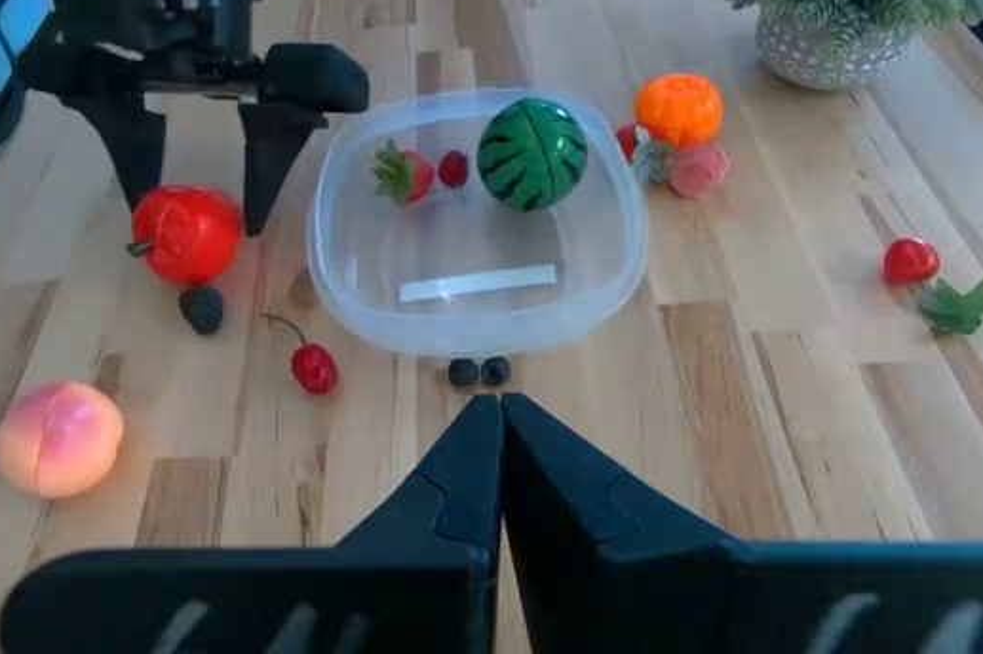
[request] Scanning the image like a line of English text, which would you come to first, the green leaf or the strawberry seen at x=396, y=170?
A) the green leaf B) the strawberry
[reply] B
[request] If the image is revealed gradually from the bottom up, which of the strawberry seen at x=396, y=170 or the green leaf appears last?
A) the strawberry B) the green leaf
[reply] A
[request] Suppose a half-photo thumbnail must include the green leaf. Which half, left or right, should it show?
A) right B) left
[reply] A
[request] Is pulling the blackberry to the right in the photo a way to move it away from the green striped melon ball?
A) yes B) no
[reply] B
[request] Which side of the green striped melon ball would I tap, left or right as seen in the image, to move it farther from the blackberry?
A) left B) right
[reply] A
